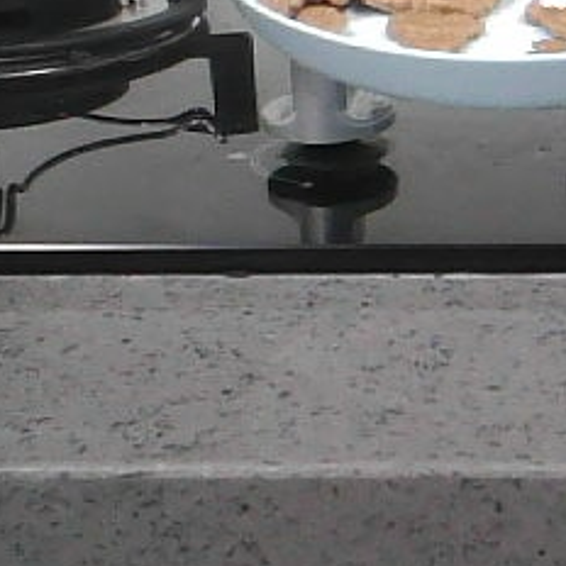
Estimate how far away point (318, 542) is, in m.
0.240
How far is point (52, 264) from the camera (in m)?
0.313
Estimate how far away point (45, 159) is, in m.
0.849
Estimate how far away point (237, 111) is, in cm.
57.1
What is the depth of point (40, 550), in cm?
24.2
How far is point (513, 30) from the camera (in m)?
0.319
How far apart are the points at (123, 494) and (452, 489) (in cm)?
6.5
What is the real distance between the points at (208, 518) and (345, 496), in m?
0.028
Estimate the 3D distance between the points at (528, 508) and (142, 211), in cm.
67.0
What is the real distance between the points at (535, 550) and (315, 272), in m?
0.107
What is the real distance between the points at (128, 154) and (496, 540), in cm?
66.4
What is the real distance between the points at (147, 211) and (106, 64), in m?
0.392
